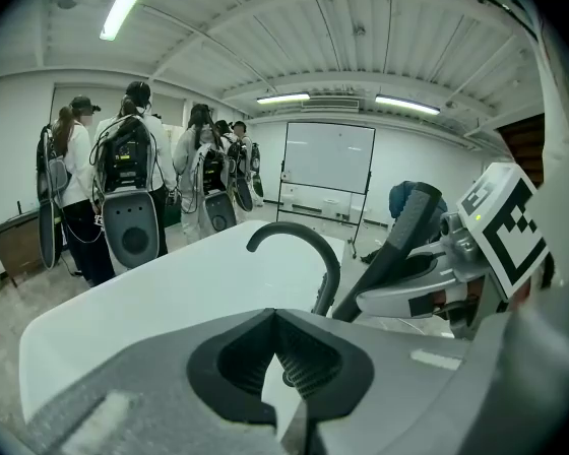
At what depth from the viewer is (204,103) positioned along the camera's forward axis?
2638 mm

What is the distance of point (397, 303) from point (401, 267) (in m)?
0.050

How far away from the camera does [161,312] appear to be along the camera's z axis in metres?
0.350

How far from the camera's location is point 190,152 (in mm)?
1031

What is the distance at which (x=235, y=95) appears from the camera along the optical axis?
8.724 feet

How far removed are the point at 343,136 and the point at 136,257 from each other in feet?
7.826

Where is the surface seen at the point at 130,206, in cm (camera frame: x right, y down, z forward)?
(-87.1, -13.3, 63.4)

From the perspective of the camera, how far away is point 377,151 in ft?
10.140

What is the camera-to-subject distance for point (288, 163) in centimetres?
208.8

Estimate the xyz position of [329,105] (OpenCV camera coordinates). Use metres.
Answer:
(0.982, -2.573, 2.732)

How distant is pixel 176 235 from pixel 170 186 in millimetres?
1470

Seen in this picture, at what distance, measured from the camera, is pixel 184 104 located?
231.4 centimetres

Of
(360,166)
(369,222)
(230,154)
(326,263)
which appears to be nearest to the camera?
(326,263)

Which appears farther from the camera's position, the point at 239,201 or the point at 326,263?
the point at 239,201

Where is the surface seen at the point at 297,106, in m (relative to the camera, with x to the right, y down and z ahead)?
(0.357, -3.007, 3.280)

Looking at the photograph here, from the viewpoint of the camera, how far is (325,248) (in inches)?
9.82

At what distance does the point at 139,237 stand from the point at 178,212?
198.7 centimetres

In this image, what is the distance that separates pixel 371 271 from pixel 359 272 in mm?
1713

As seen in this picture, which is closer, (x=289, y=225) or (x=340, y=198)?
(x=289, y=225)

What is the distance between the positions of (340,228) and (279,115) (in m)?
3.116

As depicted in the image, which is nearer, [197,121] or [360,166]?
[197,121]

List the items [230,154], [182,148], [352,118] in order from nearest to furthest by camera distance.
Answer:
[182,148], [230,154], [352,118]

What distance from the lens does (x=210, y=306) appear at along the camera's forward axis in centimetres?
42.3
